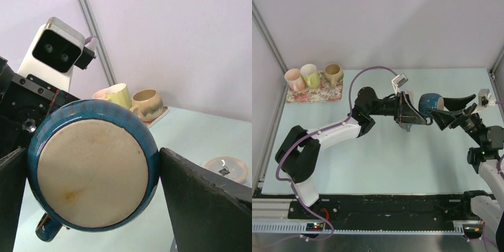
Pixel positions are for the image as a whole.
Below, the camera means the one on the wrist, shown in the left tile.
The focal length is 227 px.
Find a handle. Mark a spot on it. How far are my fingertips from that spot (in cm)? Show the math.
Where the fingertips would meet: at (93, 153), depth ≈ 14.9 cm
Handle: at (47, 231), depth ≈ 15.1 cm
Forward = object depth − fingertip depth = 15.1 − 14.9 = 0.2 cm
Right of the fingertips ≈ -3.1 cm
Down from the fingertips ≈ 5.3 cm
Total distance = √(forward² + right² + down²) = √(0.2² + (-3.1)² + 5.3²) = 6.1 cm
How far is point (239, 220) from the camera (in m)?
0.066
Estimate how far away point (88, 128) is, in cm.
12.0
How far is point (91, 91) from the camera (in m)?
1.010
